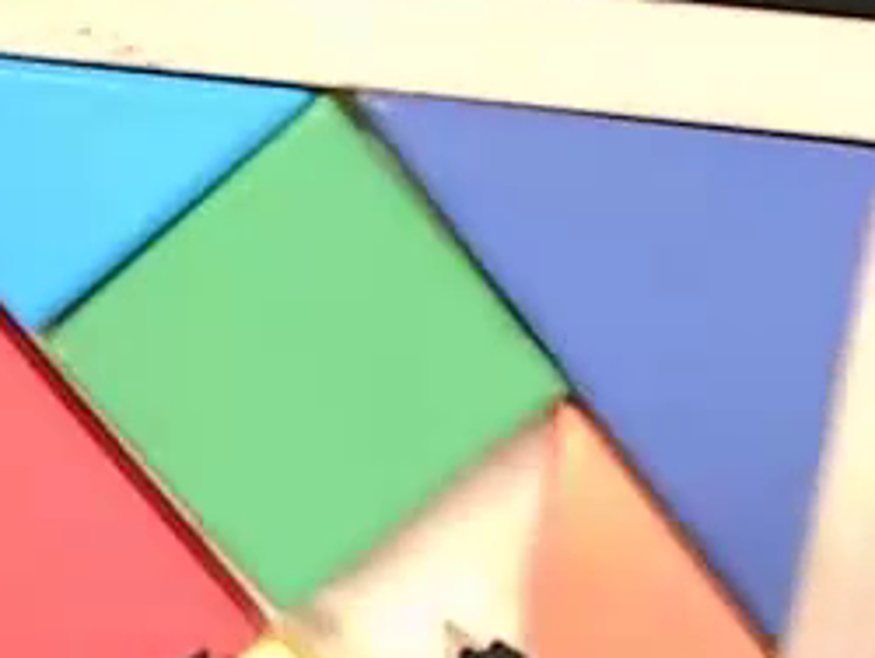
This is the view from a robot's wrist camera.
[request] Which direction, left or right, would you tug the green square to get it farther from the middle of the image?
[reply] left
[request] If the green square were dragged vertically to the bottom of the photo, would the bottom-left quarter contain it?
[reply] yes
